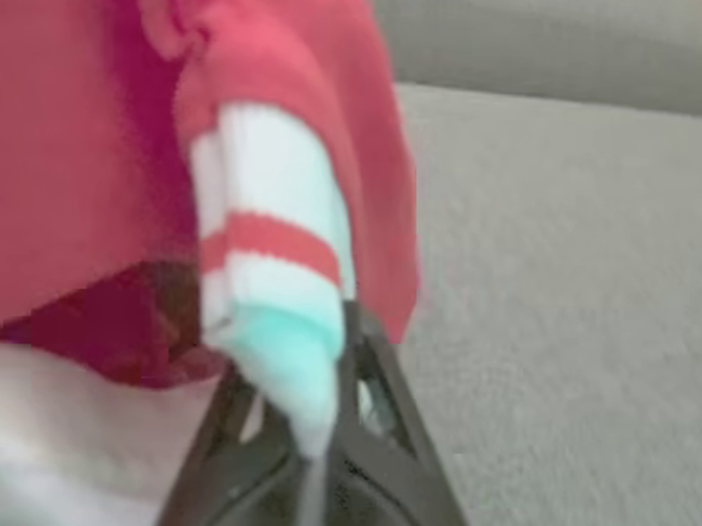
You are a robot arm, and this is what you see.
1. Determine whether point <499, 511> or point <623, 284> is closer to the camera.
Point <499, 511>.
2. If I'm looking through this camera, how far away is point <625, 48>, in m?
0.667 meters.
3. What's the as-the-crow-flies distance from point <665, 47> to point <556, 18>, in m?
0.139 meters.
4. Point <623, 284> and point <625, 48>: distance, in m?
0.367 meters.
